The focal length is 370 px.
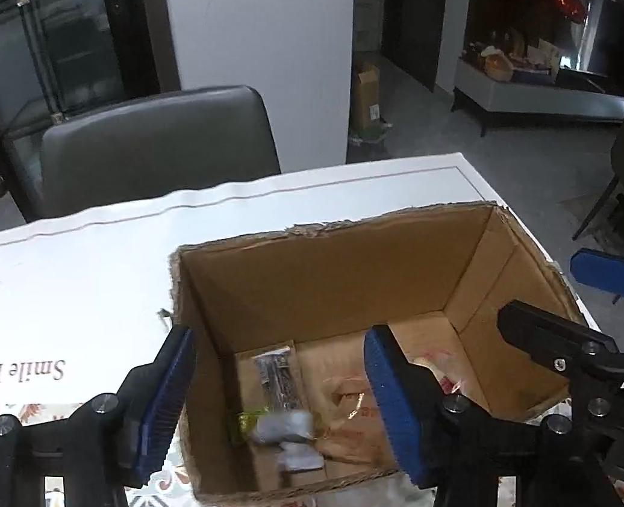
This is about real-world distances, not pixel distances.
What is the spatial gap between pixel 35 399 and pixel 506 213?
455 mm

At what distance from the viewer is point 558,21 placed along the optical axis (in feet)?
5.709

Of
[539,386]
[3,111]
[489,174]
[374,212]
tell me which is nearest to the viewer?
[539,386]

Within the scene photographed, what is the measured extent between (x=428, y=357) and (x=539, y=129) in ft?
8.655

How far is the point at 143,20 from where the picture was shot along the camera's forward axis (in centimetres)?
89.3

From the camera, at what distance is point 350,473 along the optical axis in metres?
0.248

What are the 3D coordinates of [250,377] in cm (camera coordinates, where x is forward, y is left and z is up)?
(30.4, 5.2, -10.8)

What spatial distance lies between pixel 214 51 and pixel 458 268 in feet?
3.491

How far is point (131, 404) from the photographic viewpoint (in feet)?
0.262

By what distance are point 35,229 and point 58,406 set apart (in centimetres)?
29.5

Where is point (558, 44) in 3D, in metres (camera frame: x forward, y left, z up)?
(1.909, -1.824, 1.459)

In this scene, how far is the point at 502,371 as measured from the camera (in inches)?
10.68

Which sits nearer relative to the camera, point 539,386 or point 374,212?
point 539,386

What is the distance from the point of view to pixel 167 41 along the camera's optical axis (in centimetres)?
94.6

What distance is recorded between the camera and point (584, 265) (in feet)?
0.491

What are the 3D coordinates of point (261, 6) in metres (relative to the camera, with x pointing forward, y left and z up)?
(0.951, 0.142, 0.761)

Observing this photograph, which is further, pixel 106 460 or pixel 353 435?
pixel 353 435

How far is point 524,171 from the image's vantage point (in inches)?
72.29

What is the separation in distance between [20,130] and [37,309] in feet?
3.964

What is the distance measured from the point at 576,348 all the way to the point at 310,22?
1218 mm

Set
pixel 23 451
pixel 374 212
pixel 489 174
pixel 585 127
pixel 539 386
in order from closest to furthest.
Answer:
pixel 23 451, pixel 539 386, pixel 374 212, pixel 489 174, pixel 585 127

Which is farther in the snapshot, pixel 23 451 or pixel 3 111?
pixel 3 111

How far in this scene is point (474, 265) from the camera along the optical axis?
0.292 m
